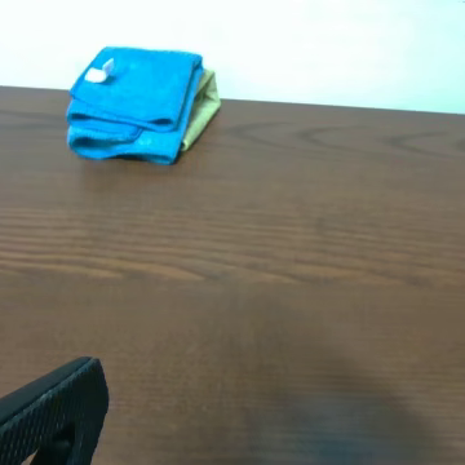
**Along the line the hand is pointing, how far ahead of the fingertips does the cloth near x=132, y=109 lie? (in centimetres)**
37.6 cm.

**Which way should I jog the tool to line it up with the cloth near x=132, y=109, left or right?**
Left.

